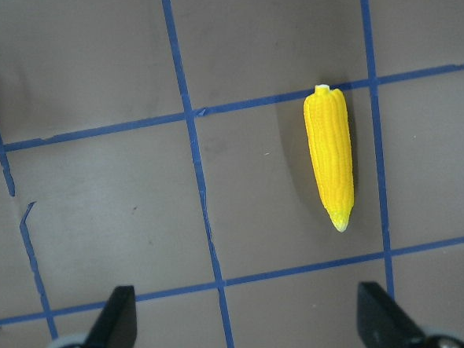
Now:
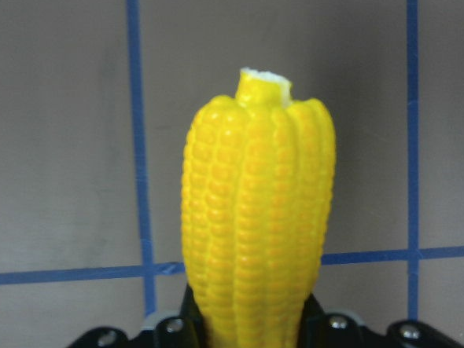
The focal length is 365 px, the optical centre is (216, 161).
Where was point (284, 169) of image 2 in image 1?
moved
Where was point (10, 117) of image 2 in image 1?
[83, 21]
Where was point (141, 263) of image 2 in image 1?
[183, 110]
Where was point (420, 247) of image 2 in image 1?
[377, 75]
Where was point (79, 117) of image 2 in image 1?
[127, 14]
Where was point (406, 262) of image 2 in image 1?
[368, 88]
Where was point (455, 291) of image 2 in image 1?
[407, 105]
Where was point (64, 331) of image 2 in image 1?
[140, 162]
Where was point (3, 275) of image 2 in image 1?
[96, 129]
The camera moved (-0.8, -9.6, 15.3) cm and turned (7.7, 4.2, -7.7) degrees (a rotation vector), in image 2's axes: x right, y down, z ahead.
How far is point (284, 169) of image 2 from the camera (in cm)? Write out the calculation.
In image 1: it moved, so can't triangulate
Depth ~ 10.2 cm
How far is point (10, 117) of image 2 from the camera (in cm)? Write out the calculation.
In image 1: (83, 21)
Lens distortion: small
Without the rotation = (83, 21) rotated by (-7.7, -4.2, 7.7) degrees = (75, 54)
Shift in x = 75 - 10 = 65 px
Pixels from centre = 75 - 216 = -141 px
Depth = (focal length * move right - pixels from centre * move ahead) / shift = (365 * (-0.8) - (-141) * 15.3) / 65 = (-292 - (-2157.3)) / 65 = 1865.3 / 65 = 28.7 cm
